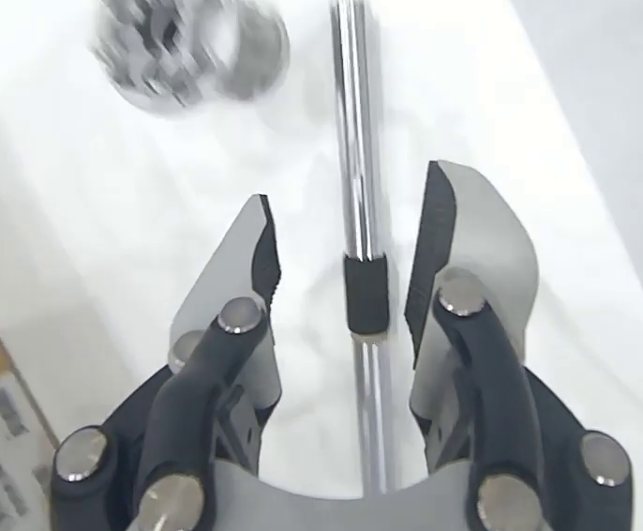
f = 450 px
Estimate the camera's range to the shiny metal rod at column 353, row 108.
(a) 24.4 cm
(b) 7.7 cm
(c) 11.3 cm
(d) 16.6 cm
d
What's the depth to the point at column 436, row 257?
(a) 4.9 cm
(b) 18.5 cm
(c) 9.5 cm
c
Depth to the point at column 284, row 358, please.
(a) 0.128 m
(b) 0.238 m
b
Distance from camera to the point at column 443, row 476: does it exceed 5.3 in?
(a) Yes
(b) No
b
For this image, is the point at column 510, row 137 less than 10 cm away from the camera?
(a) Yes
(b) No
b
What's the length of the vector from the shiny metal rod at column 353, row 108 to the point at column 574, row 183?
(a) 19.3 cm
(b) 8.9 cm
b
